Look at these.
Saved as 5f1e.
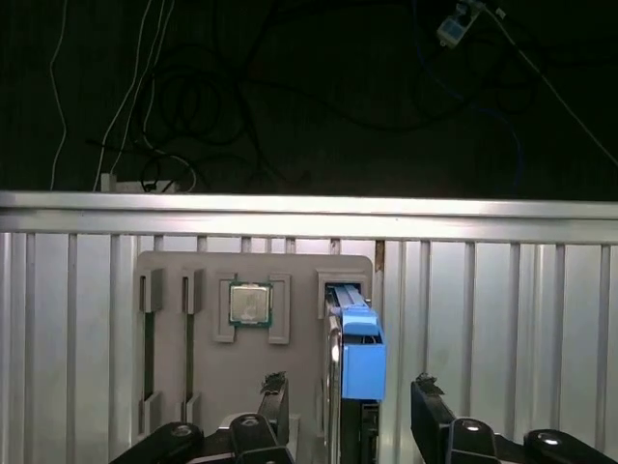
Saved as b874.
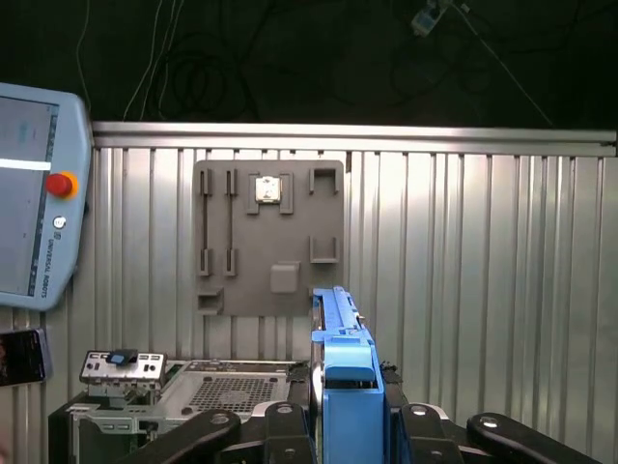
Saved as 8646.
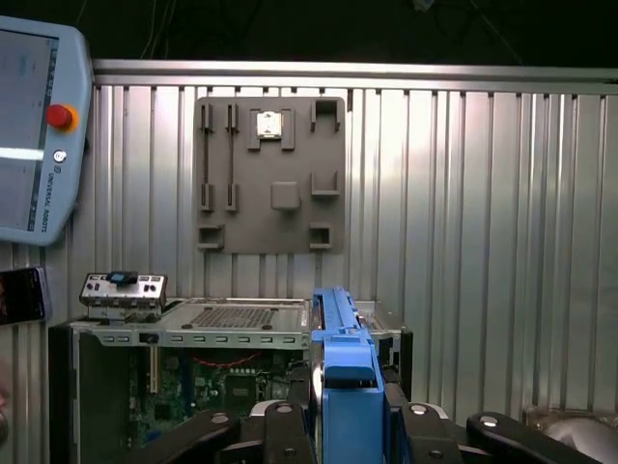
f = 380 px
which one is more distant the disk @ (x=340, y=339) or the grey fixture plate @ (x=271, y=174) The grey fixture plate
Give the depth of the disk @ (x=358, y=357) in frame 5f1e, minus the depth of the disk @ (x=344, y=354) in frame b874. 1.7 inches
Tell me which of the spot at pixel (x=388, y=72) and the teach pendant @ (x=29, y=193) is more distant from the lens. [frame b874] The spot at pixel (x=388, y=72)
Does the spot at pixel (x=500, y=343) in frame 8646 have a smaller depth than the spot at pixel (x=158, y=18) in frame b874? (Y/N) Y
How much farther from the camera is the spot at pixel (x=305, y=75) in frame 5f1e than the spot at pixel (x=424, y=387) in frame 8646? 24.2 inches
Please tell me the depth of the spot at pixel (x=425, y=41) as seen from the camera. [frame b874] 53.0 inches
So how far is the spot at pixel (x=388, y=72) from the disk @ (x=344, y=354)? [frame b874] 54.8 inches
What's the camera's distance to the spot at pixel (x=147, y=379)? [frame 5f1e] 13.0 inches
